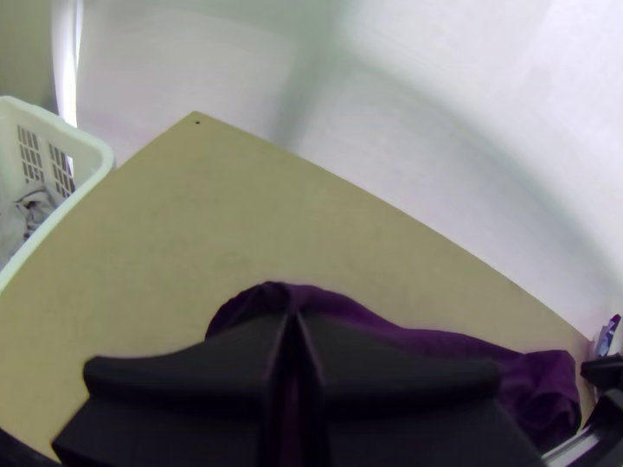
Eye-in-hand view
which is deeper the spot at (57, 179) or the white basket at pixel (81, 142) spot at (57, 179)
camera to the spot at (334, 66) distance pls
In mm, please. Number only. 388
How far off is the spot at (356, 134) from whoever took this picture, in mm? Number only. 457
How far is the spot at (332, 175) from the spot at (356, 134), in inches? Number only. 4.0
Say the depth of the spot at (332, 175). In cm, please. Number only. 40.8
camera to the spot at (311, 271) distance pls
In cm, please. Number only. 29.7
